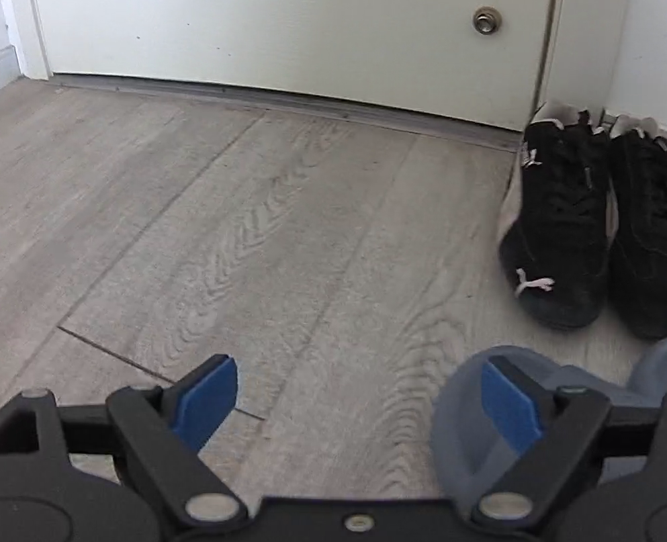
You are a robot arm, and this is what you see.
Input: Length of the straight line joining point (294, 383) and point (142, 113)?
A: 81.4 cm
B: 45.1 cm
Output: B
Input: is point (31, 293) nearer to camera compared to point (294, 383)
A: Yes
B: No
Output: B
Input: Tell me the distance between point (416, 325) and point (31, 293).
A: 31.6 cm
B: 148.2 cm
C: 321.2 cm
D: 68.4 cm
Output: A
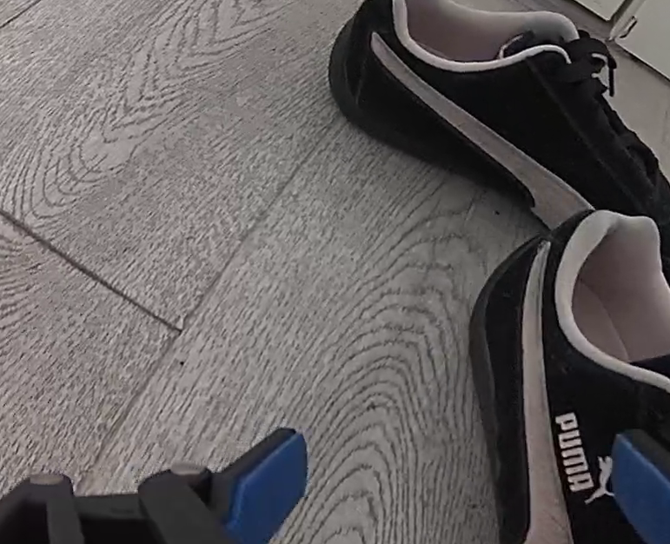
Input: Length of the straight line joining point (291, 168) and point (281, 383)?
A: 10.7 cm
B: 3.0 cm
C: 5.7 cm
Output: A
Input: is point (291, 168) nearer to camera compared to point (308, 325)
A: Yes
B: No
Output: B
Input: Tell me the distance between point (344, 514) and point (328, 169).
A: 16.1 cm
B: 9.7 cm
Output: A
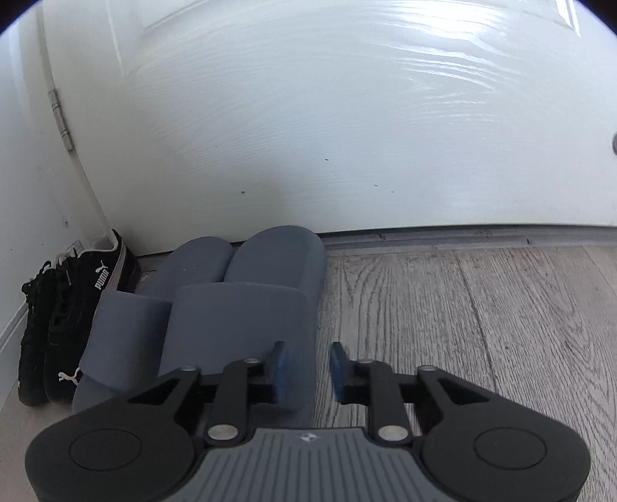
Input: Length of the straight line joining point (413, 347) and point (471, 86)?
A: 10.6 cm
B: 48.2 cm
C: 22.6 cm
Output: C
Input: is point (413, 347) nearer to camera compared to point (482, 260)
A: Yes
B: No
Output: A
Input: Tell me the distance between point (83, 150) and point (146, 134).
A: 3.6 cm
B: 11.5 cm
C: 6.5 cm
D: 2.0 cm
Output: B
